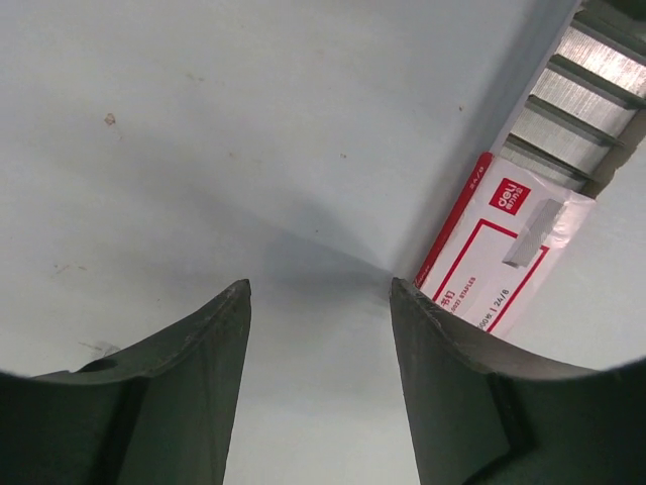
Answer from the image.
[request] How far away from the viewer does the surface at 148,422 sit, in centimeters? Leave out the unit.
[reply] 6.8
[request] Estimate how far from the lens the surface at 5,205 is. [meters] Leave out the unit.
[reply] 0.158
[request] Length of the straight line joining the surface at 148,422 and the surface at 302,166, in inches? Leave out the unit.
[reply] 3.8
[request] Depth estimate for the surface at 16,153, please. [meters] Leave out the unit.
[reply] 0.150
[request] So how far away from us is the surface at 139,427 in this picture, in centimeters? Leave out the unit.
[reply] 6.5
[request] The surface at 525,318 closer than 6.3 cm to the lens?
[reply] No
